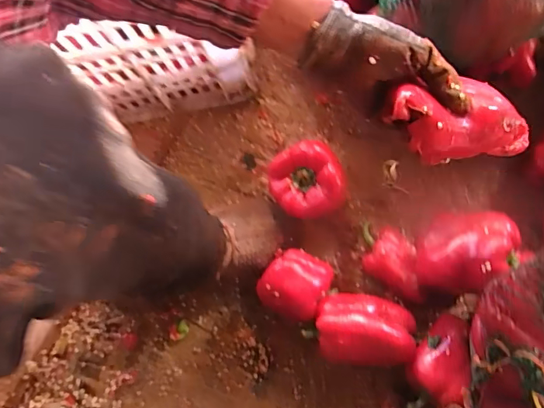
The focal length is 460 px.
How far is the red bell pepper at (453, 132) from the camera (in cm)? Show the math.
Edges: (385, 121), (515, 108)
Real span ≈ 11.1 cm
Apparent span = sqrt((515 - 385)^2 + (121 - 108)^2) = 131 px
Depth = focal length * real span / apparent span = 460 * 11.1 / 131 = 39.0 cm
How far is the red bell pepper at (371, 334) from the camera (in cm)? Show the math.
Edges: (315, 328), (415, 328)
Real span ≈ 12.0 cm
Apparent span = 415 - 315 = 100 px
Depth = focal length * real span / apparent span = 460 * 12.0 / 100 = 55.2 cm
